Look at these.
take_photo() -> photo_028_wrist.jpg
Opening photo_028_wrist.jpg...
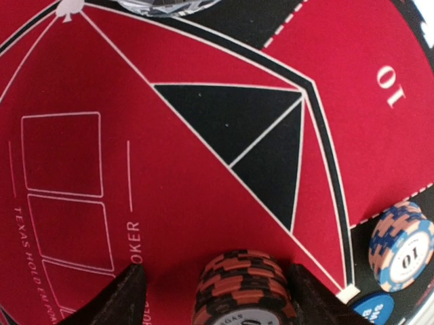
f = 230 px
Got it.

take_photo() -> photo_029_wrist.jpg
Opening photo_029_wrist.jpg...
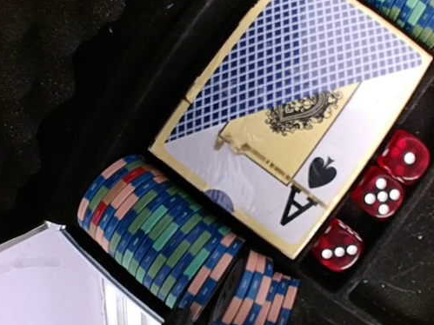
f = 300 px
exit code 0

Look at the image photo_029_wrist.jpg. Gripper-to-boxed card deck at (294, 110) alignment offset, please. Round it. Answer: Shift it 0.02 m right and 0.06 m up.
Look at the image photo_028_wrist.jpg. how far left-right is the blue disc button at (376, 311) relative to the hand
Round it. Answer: It's 0.10 m right.
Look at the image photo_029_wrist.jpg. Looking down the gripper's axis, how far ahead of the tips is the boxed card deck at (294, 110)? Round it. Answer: Estimated 0.03 m.
